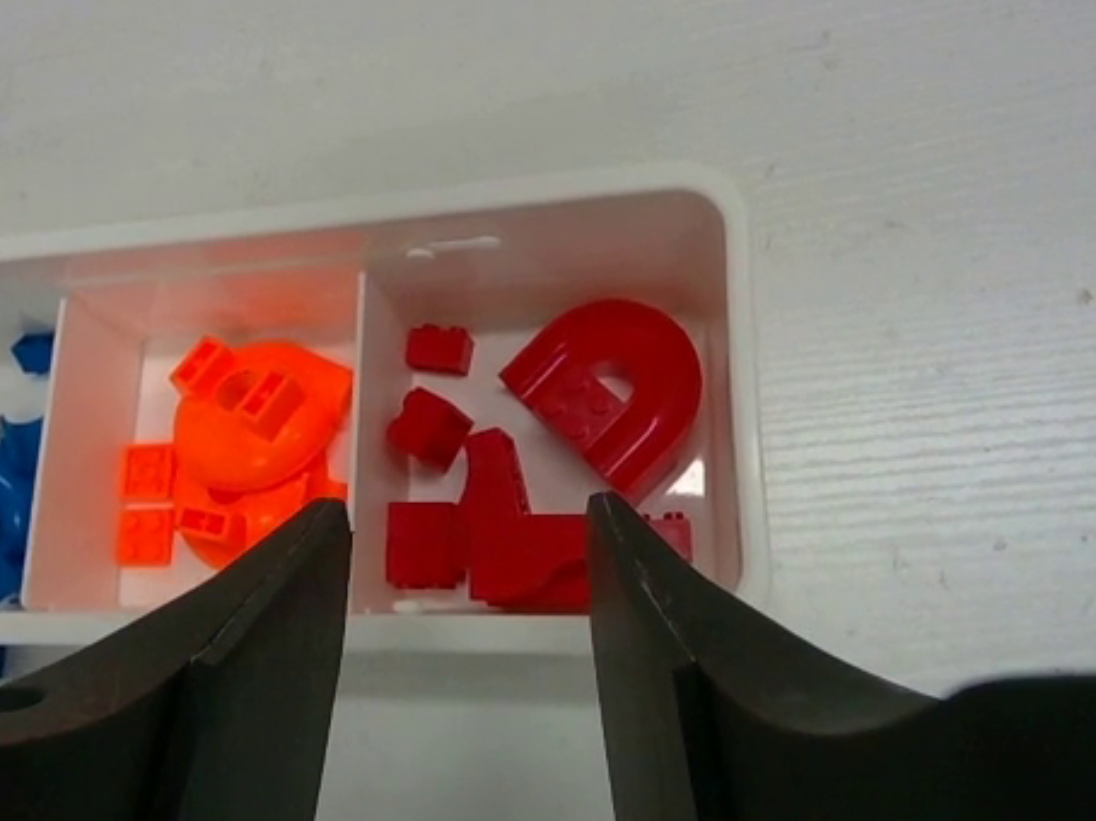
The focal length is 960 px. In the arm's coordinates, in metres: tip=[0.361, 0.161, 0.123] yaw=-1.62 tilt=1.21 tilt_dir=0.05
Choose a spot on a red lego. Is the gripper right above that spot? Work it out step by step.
Red lego: pixel (438, 348)
Spot straight below the gripper: (570, 580)
Gap right in the picture ~ -0.034 m
Gap up in the picture ~ 0.062 m
Picture right, in the arm's axes = (cos(yaw), sin(yaw)) = (cos(-1.62), sin(-1.62)) = (-0.049, -0.999)
Picture up, in the arm's axes = (-sin(yaw), cos(yaw)) = (0.999, -0.049)
Move = gap right * picture right + gap up * picture up = -0.034 * (-0.049, -0.999) + 0.062 * (0.999, -0.049) = (0.064, 0.031) m
Goal = tip + move = (0.361, 0.161) + (0.064, 0.031) = (0.425, 0.192) m
Distance to move = sqrt(0.064**2 + 0.031**2) = 0.071 m
Lined up (within 0.02 m)? 0.071 >= 0.02, so no
